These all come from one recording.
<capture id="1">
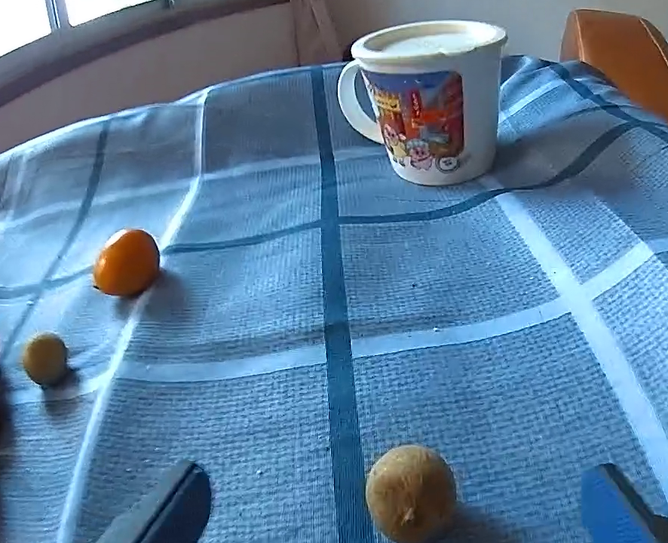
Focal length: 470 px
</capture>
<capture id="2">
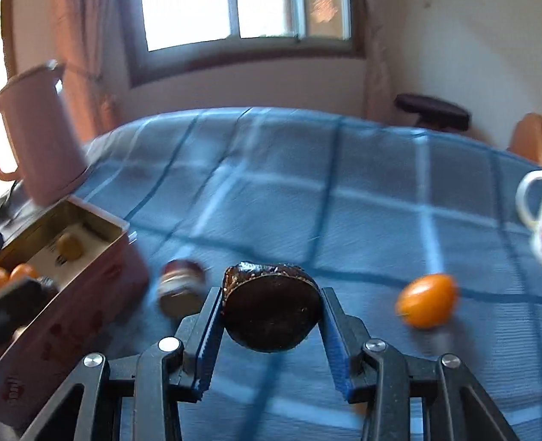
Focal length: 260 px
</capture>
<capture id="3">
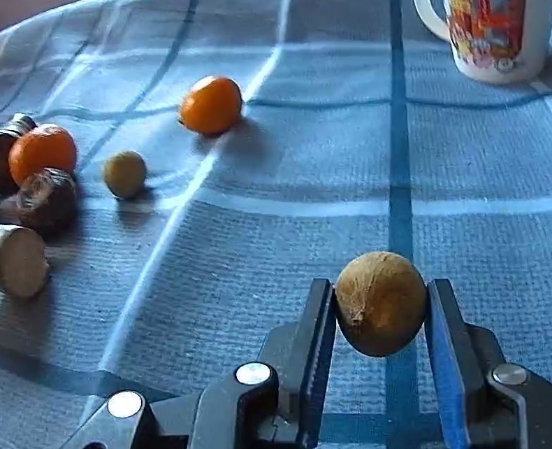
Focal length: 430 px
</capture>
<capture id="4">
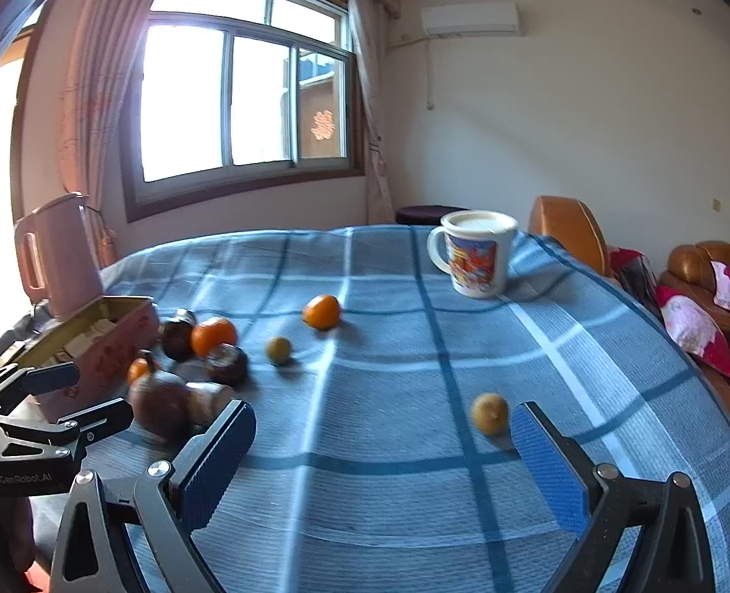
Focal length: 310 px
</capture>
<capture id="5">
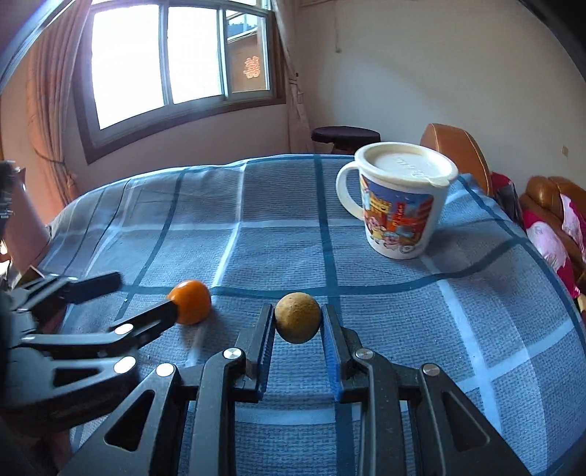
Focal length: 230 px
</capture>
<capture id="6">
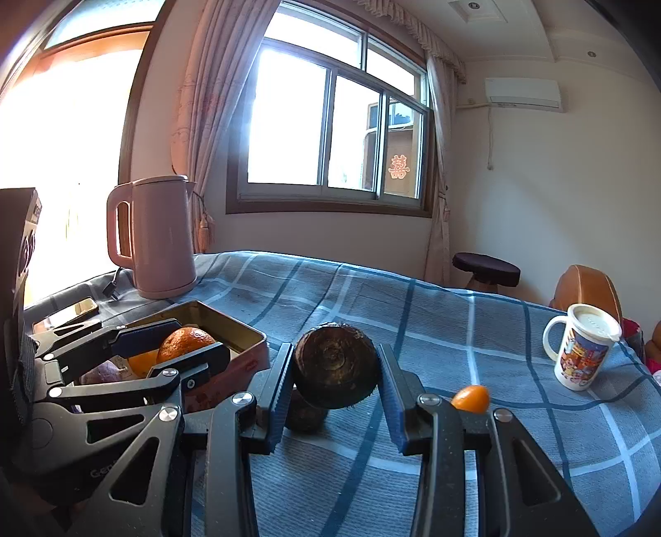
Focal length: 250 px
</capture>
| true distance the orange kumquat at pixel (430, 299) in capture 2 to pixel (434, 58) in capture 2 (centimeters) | 239 |
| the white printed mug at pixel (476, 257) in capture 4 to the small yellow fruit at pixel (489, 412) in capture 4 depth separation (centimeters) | 18 |
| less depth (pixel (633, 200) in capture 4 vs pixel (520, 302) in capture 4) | pixel (520, 302) in capture 4 |
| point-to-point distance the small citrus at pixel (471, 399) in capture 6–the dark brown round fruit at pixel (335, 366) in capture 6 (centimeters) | 17 |
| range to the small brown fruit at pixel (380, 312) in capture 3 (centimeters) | 10 |
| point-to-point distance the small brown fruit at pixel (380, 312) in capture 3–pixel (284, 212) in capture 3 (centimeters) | 11 |
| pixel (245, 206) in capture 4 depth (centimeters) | 154 |
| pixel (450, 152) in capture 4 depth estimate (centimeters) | 225 |
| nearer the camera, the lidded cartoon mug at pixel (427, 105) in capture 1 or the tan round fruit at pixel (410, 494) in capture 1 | tan round fruit |
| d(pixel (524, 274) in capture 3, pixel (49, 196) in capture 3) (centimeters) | 23 |
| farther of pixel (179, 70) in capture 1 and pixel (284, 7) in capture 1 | pixel (284, 7) in capture 1 |
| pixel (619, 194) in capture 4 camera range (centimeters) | 163 |
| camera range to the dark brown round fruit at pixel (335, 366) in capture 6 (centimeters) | 10 |
